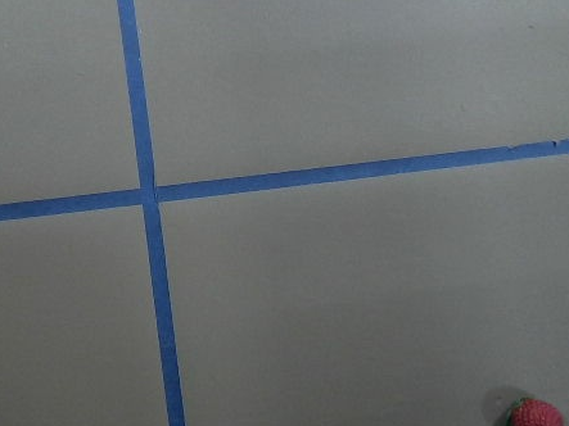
**Question:** distance from camera to the spot at pixel (509, 329)?
**Answer:** About 15.5 inches

**Question:** Report the depth value at the spot at pixel (13, 154).
**Answer:** About 14.2 inches

**Question:** What is the true 3D distance from the spot at pixel (5, 267) to the spot at pixel (509, 329)?
**Answer:** About 12.6 inches

**Question:** What's the depth of the spot at pixel (546, 39) in this frame?
**Answer:** About 15.6 inches

**Question:** Work out how far the spot at pixel (140, 298) is from the spot at pixel (289, 320).
**Answer:** About 3.7 inches

**Question:** From where this photo was taken, how far away is the spot at pixel (549, 255)?
**Answer:** About 15.6 inches

